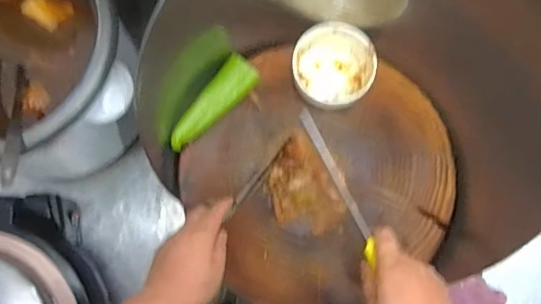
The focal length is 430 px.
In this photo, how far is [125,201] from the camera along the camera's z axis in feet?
2.115

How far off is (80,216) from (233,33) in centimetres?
35.2

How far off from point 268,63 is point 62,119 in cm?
28.2

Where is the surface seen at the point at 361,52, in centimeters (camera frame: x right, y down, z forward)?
(12.6, -13.8, 59.7)

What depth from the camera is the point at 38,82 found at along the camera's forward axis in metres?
0.507

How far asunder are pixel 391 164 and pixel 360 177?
4.7 cm

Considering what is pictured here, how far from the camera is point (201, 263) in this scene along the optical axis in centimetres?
45.3

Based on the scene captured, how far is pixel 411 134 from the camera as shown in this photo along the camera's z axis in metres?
0.591

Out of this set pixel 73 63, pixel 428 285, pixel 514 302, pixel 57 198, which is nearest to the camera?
pixel 428 285

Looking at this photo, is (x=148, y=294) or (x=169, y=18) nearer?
(x=148, y=294)

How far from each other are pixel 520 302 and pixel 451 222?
23.0cm

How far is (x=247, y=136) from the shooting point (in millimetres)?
584

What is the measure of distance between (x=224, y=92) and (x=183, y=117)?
0.064 metres

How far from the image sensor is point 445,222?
22.36 inches

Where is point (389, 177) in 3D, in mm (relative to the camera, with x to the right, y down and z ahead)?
(160, 34, 579)

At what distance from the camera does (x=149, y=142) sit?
0.558 m

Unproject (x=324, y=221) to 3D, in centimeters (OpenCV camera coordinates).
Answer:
(7.1, 9.1, 56.3)

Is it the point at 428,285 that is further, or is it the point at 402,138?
the point at 402,138

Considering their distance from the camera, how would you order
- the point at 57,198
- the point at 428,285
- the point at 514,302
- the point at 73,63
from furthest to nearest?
the point at 514,302
the point at 57,198
the point at 73,63
the point at 428,285

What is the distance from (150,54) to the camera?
0.581 m

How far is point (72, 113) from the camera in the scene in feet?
1.461

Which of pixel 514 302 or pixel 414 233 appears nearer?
pixel 414 233

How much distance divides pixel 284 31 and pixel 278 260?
0.341 m
